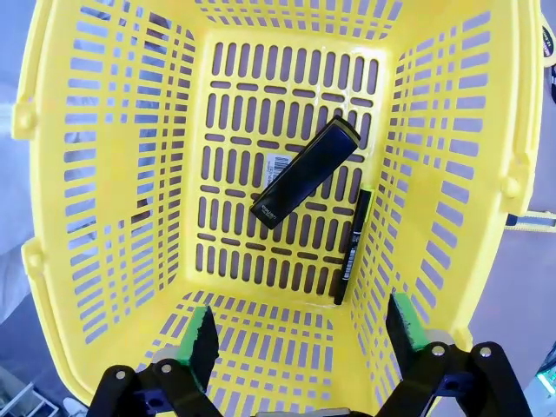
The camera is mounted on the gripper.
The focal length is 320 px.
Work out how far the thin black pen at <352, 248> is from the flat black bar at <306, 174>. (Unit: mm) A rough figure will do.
99 mm
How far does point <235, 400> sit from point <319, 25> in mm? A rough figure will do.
319 mm
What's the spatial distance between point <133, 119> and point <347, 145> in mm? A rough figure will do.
168 mm
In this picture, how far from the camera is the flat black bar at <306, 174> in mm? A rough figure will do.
254 mm
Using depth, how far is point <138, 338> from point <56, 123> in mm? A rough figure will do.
198 mm
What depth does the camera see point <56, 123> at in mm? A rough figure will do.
149 mm
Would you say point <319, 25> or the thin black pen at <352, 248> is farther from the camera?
The thin black pen at <352, 248>
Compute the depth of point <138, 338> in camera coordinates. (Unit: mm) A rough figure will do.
254 mm
